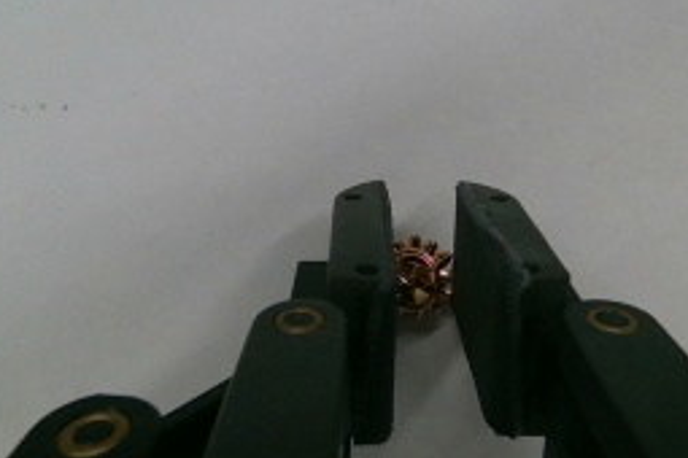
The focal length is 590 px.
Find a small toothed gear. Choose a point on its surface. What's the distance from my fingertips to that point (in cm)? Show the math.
Where the fingertips would meet: at (433, 239), depth ≈ 11.2 cm
Small toothed gear: at (422, 278), depth ≈ 9.5 cm
Ahead = object depth − fingertip depth = 9.5 − 11.2 = -1.7 cm
Right of the fingertips ≈ -0.3 cm
Down from the fingertips ≈ 0.6 cm
Straight-line distance = √(ahead² + right² + down²) = √((-1.7)² + (-0.3)² + 0.6²) = 1.8 cm
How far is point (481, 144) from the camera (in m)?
0.12
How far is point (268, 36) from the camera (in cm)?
13.0
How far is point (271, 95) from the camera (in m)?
0.12
